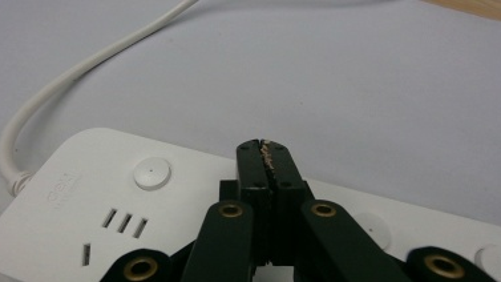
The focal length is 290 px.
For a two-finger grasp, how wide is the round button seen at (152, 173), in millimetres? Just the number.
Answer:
15
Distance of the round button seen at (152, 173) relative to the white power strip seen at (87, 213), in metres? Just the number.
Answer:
0.028
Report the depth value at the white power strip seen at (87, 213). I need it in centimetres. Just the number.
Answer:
10.7
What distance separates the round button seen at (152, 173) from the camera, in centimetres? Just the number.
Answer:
11.6
